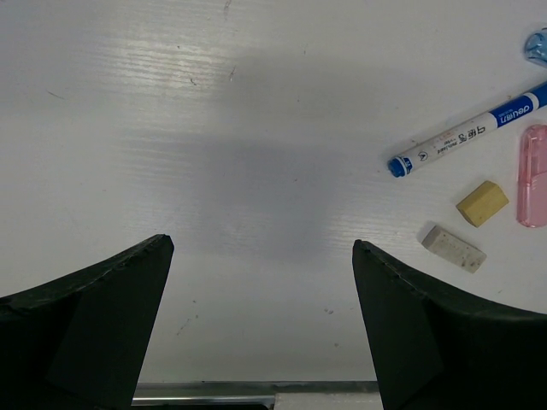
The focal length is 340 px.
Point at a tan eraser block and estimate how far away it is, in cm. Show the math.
Position in the image: (487, 200)
Edges: (465, 217), (500, 189)
Apparent size = √((500 − 465)² + (217 − 189)²) = 45 px
Physical size ≈ 3.5 cm
Distance from the camera = focal length × physical size ÷ apparent size = 340 × 3.5 ÷ 45 = 26.4 cm
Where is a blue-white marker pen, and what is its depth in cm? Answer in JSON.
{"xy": [403, 164], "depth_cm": 24.4}
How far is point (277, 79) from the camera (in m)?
0.227
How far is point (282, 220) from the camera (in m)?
0.263
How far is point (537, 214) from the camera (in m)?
0.280
